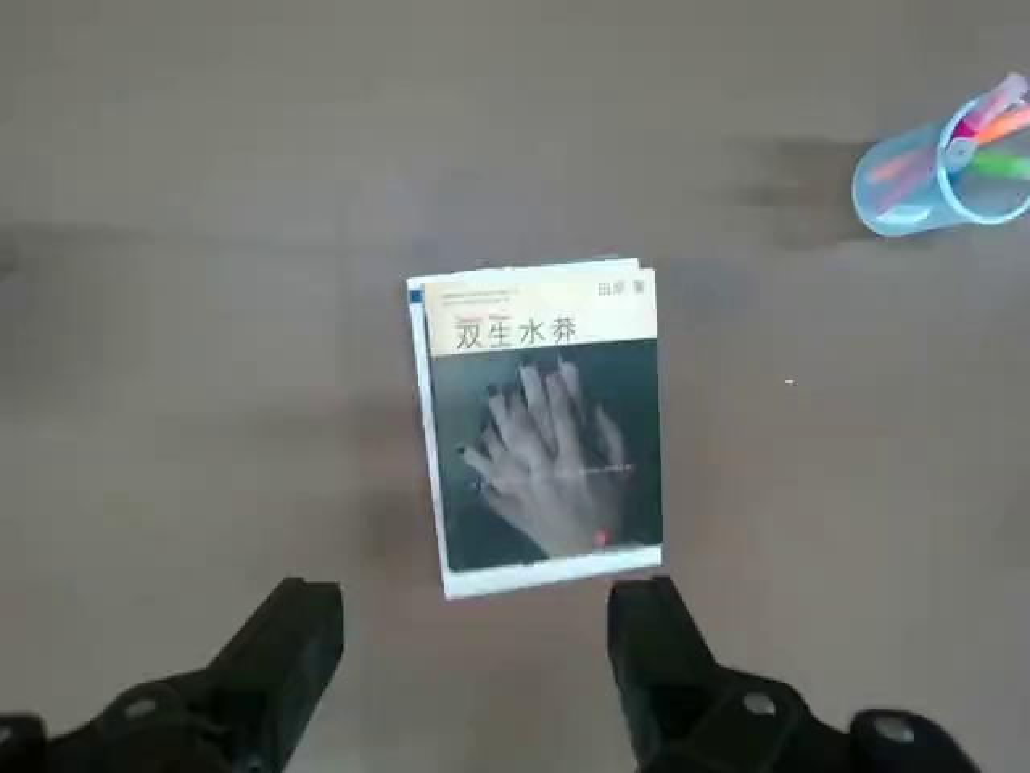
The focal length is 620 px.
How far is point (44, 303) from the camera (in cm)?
43.5
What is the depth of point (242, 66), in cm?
43.8
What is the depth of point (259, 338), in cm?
46.2
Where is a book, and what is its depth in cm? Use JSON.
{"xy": [535, 358], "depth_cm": 44.4}
